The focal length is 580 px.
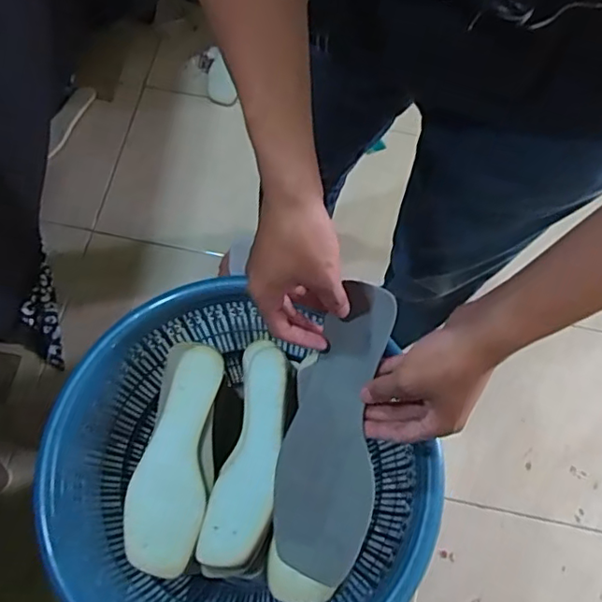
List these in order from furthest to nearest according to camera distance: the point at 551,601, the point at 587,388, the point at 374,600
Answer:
the point at 587,388 → the point at 551,601 → the point at 374,600

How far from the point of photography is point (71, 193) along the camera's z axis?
1.334 meters

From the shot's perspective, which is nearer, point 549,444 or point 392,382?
point 392,382

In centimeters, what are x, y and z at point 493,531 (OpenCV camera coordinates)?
(37.3, 44.8, 112.5)

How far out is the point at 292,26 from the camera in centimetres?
36.8

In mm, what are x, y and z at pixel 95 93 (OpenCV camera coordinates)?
(-506, -510, 1427)

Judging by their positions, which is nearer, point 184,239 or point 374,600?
point 374,600

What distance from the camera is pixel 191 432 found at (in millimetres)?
647

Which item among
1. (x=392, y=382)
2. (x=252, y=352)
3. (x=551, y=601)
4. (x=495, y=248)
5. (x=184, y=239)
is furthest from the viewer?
(x=184, y=239)

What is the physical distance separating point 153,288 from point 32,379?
31.1 cm

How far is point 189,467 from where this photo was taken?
2.103ft

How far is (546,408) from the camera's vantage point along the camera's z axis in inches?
46.67

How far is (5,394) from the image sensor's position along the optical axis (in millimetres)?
1184

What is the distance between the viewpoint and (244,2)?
13.64 inches

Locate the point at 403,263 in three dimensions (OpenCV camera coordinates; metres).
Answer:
(0.132, -0.049, 0.748)

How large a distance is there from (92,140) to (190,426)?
0.984 m

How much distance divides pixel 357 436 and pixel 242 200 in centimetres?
97.4

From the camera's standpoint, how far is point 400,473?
614 millimetres

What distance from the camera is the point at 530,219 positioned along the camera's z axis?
21.64 inches

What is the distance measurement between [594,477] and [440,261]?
0.756 metres

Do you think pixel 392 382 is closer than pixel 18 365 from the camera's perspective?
Yes

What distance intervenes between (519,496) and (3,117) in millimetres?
1166

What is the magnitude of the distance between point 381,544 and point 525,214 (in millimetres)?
359
